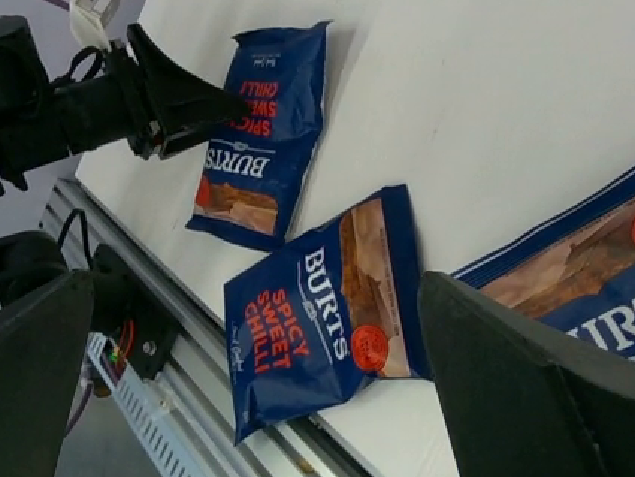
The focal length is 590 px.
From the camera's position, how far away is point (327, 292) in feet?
1.329

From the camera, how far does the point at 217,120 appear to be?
49.6 centimetres

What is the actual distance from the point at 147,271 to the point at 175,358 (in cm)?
10.9

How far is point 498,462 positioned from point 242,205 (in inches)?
16.04

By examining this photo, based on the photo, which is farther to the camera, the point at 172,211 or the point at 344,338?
the point at 172,211

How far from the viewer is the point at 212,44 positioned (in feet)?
2.036

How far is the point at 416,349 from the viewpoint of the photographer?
0.358 metres

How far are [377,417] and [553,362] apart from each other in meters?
0.319

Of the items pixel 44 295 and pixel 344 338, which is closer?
pixel 44 295

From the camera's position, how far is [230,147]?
20.08 inches

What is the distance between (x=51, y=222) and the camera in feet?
2.660

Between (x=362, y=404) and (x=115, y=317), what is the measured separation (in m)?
0.303

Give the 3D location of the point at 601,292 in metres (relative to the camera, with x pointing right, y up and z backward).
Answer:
(0.137, -0.026, -0.299)

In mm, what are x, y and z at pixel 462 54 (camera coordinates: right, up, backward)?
(99, 127, -406)

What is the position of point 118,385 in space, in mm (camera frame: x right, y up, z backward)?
(-209, -154, -606)

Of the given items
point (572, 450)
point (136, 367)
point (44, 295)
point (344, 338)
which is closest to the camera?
point (572, 450)

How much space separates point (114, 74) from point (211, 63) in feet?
0.618

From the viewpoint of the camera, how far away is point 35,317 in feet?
0.351

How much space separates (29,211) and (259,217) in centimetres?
50.7

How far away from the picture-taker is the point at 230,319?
47.6 centimetres

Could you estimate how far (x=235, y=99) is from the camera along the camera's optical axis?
504 mm

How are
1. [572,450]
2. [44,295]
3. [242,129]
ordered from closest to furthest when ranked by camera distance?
[572,450], [44,295], [242,129]

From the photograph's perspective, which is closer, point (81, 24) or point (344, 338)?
point (344, 338)
